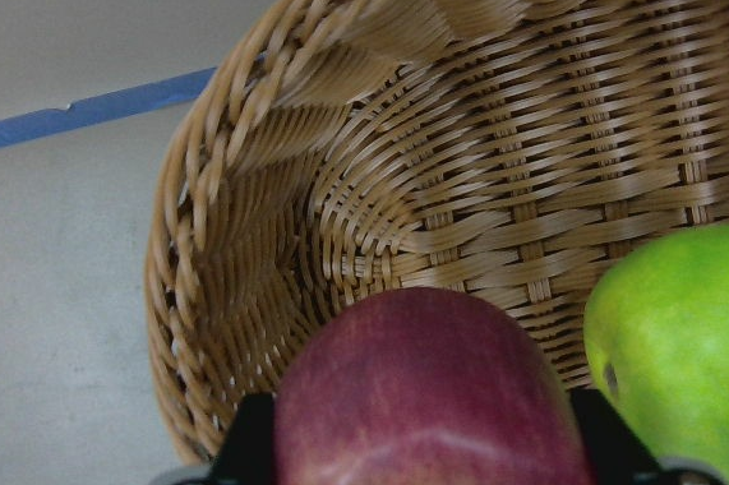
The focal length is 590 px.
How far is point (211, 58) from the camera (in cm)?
21.8
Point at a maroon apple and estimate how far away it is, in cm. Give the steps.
Location: (421, 398)
Endpoints: (277, 396), (566, 396)
Size in the image = 566 - 277 = 289 px
Physical size ≈ 6.7 cm
Distance = focal length × physical size / size in the image = 590 × 6.7 / 289 = 13.7 cm
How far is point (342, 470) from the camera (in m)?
0.119
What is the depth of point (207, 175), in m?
0.159
